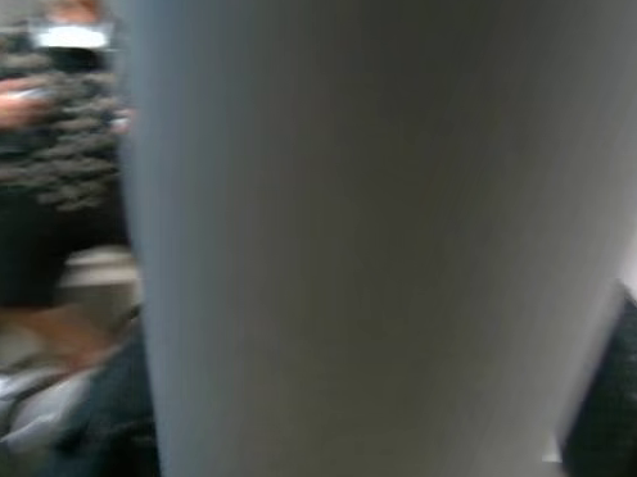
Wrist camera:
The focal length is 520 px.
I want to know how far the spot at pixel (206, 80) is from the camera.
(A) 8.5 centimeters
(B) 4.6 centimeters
(B) 4.6 centimeters

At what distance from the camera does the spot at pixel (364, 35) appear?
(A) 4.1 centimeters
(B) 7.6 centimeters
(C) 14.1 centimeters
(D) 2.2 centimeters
(A) 4.1 centimeters

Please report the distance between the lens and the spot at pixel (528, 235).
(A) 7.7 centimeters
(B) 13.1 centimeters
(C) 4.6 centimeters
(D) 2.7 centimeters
(C) 4.6 centimeters

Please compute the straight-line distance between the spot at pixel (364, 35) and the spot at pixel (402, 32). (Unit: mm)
3 millimeters

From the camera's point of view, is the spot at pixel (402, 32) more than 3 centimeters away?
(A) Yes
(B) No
(A) Yes

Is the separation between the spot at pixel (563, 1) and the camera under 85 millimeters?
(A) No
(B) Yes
(B) Yes

